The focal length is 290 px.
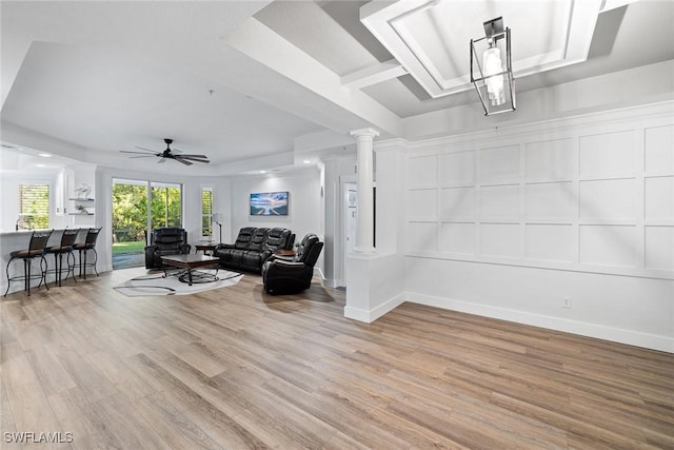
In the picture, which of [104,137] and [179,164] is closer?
[104,137]

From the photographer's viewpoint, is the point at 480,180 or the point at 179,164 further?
the point at 179,164

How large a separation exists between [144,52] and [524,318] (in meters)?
4.63

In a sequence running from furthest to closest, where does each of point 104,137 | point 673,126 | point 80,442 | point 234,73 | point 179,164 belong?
point 179,164 → point 104,137 → point 673,126 → point 234,73 → point 80,442

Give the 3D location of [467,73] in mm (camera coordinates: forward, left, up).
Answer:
(2750, -1254, 1462)

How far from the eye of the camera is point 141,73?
9.92ft

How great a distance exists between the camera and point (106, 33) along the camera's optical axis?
171 centimetres

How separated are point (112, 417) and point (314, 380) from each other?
54.4 inches

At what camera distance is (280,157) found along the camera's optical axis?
701cm

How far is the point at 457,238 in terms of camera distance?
161 inches

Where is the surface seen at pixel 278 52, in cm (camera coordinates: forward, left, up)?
(225, 46, 136)

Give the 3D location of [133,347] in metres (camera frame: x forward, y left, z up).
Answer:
(2.89, 2.06, -1.24)

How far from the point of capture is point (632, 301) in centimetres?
301

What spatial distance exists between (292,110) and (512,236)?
314cm

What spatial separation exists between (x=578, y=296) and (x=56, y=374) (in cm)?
522

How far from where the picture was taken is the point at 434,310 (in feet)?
13.4

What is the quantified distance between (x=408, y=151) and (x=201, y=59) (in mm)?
3207

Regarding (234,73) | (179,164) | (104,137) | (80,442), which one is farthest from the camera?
(179,164)

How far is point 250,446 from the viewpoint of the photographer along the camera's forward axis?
167 centimetres

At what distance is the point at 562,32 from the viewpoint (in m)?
2.12

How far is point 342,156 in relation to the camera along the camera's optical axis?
18.2ft

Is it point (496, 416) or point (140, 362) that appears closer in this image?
point (496, 416)

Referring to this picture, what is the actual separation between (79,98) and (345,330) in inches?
177
